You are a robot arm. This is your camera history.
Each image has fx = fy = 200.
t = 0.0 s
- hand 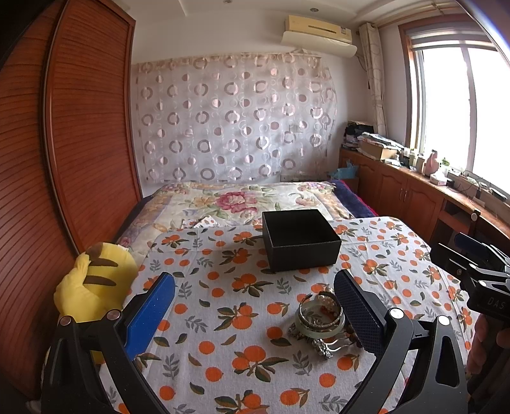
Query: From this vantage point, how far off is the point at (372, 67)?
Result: 151 centimetres
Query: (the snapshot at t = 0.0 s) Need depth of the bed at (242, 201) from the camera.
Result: 127 centimetres
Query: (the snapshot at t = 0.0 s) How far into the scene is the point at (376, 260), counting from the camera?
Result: 34 centimetres
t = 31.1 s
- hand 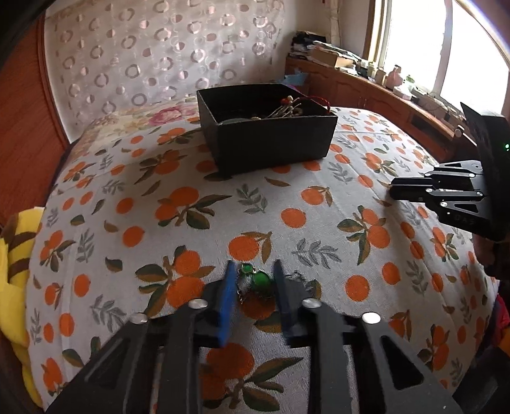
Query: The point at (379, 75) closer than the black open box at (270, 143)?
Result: No
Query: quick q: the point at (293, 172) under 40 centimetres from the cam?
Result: Yes
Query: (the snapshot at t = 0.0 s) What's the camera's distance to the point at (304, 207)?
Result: 119 centimetres
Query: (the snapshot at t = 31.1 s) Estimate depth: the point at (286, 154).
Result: 20 centimetres
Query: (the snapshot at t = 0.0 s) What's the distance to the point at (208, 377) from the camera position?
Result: 16 centimetres
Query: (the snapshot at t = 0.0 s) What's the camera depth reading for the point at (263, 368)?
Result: 18 centimetres
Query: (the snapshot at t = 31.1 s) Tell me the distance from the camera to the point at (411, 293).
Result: 11 centimetres
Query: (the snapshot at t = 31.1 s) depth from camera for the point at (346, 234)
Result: 15 centimetres
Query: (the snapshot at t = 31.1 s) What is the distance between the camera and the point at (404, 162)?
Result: 25 centimetres
